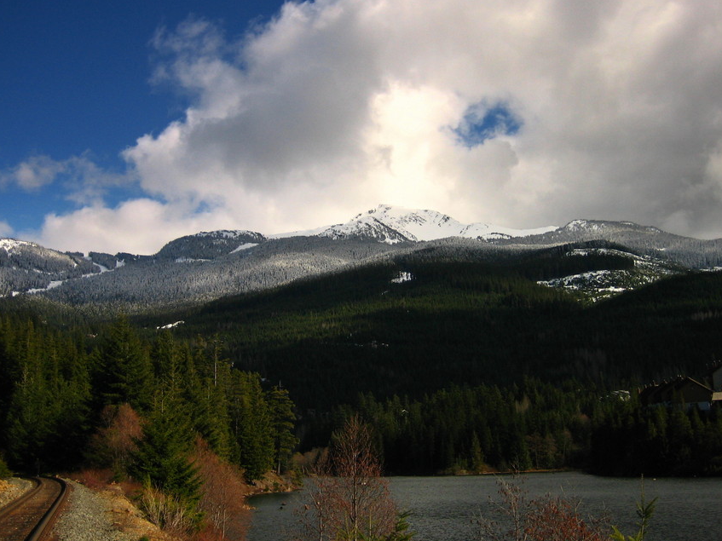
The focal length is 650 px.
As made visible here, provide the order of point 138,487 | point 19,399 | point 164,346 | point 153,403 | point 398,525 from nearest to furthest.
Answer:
point 398,525
point 138,487
point 153,403
point 19,399
point 164,346

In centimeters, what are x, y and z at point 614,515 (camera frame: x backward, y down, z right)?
(-5188, 1956, 2018)

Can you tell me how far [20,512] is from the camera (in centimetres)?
2900

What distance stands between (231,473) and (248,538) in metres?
12.3

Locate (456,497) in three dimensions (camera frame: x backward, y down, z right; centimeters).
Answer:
(-7638, 2671, 1120)

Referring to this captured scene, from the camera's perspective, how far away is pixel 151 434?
38.2 metres

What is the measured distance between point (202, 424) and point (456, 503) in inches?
1113

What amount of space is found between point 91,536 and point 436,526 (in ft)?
119

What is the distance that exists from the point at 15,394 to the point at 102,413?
16334 millimetres

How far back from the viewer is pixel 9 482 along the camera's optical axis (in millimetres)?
40581

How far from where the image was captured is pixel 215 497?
159 feet

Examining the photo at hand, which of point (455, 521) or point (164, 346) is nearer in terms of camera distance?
point (455, 521)

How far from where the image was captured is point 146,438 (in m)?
38.6

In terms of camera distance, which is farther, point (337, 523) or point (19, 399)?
point (19, 399)

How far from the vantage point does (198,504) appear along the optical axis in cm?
4239

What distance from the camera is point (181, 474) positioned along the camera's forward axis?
3821 centimetres

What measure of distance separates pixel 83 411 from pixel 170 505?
86.4 feet

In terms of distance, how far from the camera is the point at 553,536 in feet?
69.8

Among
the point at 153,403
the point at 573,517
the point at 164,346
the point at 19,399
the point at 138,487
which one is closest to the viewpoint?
the point at 573,517

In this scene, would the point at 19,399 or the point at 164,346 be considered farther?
the point at 164,346

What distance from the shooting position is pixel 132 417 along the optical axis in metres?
52.6

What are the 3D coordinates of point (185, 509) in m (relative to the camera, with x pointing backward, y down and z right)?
(-35.35, 13.00, -9.54)

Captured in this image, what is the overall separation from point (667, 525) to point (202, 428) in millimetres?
42331
